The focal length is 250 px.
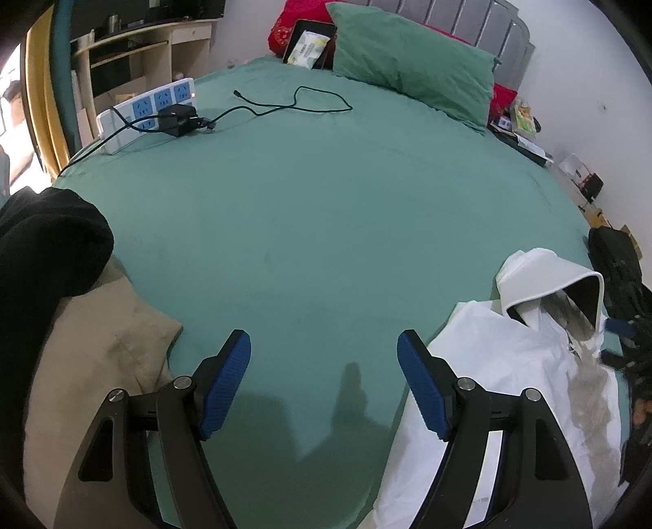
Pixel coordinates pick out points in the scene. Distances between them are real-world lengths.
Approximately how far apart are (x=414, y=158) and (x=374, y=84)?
605 millimetres

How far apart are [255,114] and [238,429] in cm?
44.2

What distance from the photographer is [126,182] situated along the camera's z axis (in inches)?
8.67

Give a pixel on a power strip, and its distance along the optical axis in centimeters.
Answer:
(143, 110), 25.6 centimeters

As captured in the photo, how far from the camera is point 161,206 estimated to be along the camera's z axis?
0.678ft

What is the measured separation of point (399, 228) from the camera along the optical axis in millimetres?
246

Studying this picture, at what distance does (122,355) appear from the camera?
0.093 m

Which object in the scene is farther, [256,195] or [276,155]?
[276,155]

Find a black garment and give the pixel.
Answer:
[45, 244]

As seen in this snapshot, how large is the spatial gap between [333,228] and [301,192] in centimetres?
5.8

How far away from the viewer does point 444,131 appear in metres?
0.534

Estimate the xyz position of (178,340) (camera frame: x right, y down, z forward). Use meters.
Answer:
(-0.096, 0.049, 0.142)

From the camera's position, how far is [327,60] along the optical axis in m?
0.751

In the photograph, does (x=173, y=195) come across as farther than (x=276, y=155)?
No

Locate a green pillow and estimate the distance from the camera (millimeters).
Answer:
(412, 61), 612 millimeters

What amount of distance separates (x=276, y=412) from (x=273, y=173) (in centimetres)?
23.5

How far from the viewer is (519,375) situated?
0.155 meters

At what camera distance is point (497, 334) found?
0.182 metres

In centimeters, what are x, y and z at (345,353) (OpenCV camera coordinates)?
(1.5, 5.8, 16.1)

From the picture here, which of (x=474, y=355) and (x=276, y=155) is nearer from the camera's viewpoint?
(x=474, y=355)

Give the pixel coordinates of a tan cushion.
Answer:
(94, 366)
